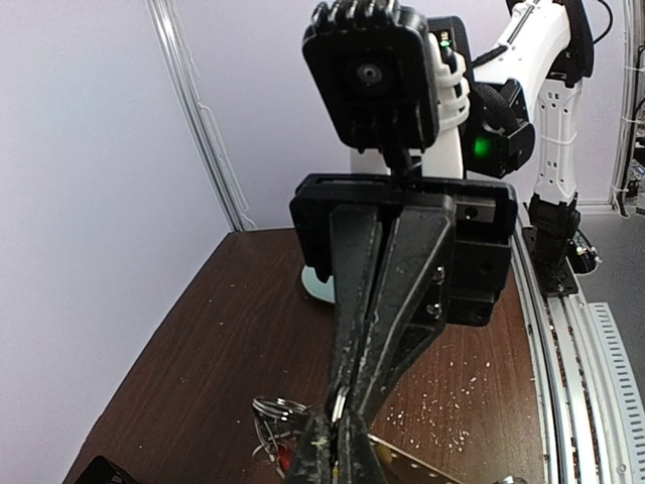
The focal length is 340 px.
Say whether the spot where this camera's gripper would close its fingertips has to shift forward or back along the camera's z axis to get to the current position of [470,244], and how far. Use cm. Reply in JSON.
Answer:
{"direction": "forward", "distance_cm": 4.2}

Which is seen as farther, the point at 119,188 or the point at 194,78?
the point at 194,78

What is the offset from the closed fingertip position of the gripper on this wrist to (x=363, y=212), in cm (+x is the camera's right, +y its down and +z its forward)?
(1.1, -6.7, 3.5)

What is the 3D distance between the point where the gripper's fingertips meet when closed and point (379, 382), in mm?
19

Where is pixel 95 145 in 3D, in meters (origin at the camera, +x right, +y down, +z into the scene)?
(-0.449, -0.201, 0.513)

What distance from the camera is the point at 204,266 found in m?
0.806

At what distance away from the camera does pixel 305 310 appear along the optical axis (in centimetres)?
60.6

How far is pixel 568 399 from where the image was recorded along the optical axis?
344 mm

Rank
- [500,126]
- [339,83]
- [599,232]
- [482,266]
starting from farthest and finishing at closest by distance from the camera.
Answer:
[599,232]
[500,126]
[482,266]
[339,83]

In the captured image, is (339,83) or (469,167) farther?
(469,167)

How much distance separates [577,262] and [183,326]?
0.782 meters

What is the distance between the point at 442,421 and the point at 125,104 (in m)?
0.800

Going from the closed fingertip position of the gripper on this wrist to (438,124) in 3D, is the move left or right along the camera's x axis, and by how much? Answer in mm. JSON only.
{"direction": "right", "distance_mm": 35}

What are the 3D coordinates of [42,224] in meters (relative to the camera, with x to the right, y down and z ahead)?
(-0.476, -0.045, 0.416)

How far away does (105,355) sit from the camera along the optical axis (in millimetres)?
514

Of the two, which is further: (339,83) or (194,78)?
(194,78)

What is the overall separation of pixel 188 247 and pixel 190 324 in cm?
21.5

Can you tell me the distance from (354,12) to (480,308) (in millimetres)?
135

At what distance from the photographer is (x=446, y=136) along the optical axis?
4.96 inches

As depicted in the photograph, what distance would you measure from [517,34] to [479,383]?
424 mm

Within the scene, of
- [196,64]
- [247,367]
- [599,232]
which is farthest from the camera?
[196,64]

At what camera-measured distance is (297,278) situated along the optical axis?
27.00 inches

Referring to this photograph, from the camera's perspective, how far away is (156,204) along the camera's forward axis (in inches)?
26.54

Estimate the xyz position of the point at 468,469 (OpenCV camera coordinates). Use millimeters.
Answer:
(158, 253, 317)

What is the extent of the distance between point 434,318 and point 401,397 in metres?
0.331

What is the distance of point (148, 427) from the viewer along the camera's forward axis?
1.469ft

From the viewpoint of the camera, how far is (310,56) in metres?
0.085
